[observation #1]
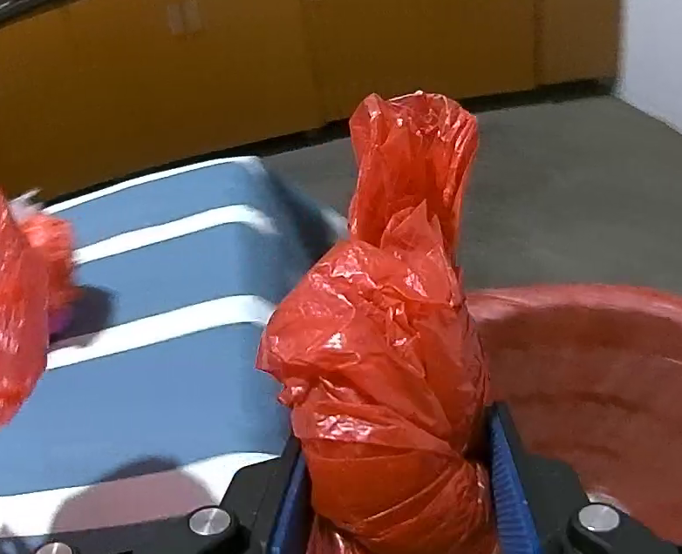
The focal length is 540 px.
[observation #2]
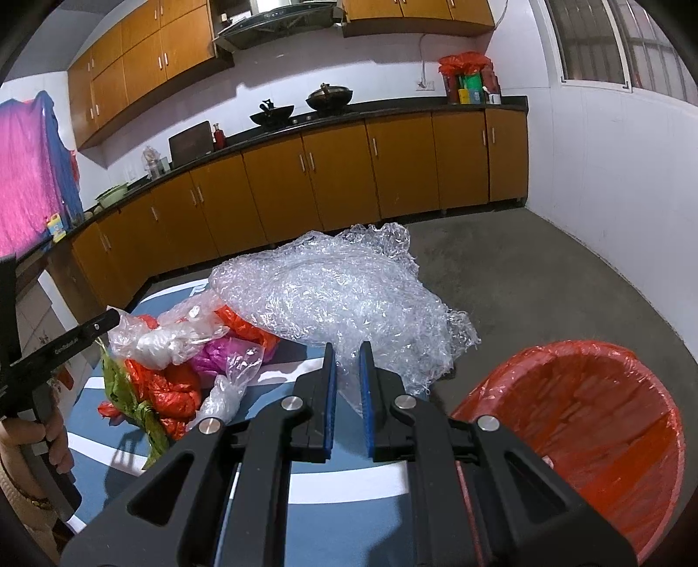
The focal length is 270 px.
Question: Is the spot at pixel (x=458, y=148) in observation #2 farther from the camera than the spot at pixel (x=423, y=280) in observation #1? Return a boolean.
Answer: true

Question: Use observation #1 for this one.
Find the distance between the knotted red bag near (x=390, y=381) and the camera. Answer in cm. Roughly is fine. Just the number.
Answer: 10

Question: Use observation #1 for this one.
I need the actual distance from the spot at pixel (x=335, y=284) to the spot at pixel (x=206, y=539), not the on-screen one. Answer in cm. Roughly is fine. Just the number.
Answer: 5

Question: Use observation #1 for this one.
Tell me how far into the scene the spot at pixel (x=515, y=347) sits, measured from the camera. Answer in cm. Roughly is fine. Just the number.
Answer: 30

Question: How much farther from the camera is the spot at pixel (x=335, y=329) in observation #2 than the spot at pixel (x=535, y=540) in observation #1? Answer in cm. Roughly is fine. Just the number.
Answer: 6

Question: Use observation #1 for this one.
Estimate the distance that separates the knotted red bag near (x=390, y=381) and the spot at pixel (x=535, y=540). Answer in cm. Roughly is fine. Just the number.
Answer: 4

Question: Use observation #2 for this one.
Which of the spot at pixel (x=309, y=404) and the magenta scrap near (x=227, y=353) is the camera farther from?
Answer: magenta scrap near (x=227, y=353)

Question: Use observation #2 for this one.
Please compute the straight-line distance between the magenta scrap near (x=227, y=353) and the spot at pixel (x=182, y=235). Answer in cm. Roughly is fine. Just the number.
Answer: 177

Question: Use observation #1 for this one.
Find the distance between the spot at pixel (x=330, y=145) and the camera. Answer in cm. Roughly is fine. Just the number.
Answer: 176

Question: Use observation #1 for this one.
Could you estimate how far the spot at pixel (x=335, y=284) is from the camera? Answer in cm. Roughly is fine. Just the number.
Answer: 11

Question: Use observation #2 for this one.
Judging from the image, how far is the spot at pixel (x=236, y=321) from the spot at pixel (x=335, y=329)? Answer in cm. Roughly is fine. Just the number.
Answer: 16

